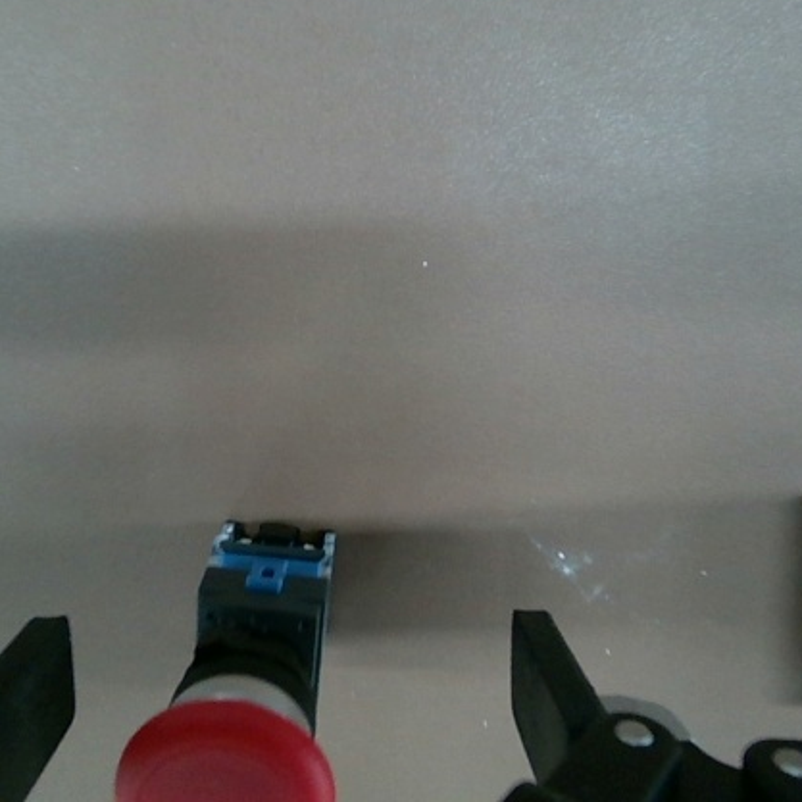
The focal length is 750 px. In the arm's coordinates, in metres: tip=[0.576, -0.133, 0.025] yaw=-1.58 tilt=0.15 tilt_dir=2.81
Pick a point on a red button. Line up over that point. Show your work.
Red button: at (225, 758)
Spot straight below the gripper: (295, 630)
Offset right in the image: about -0.007 m
Offset up in the image: about 0.005 m, after correcting for the viewing angle (in raw pixels, the point is below the landing spot)
Image right, in the arm's axes = (cos(yaw), sin(yaw)) = (cos(-1.58), sin(-1.58)) = (-0.009, -1.000)
Image up, in the arm's axes = (-sin(yaw), cos(yaw)) = (1.000, -0.009)
Move = offset right * image right + offset up * image up = -0.007 * (-0.009, -1.000) + 0.005 * (1.000, -0.009) = (0.005, 0.007) m
Target = tip + move = (0.576, -0.133) + (0.005, 0.007) = (0.581, -0.126) m
Length of the move = sqrt(0.005^2 + 0.007^2) = 0.009 m
Already lined up (within 0.02 m)? 0.009 < 0.02, so yes
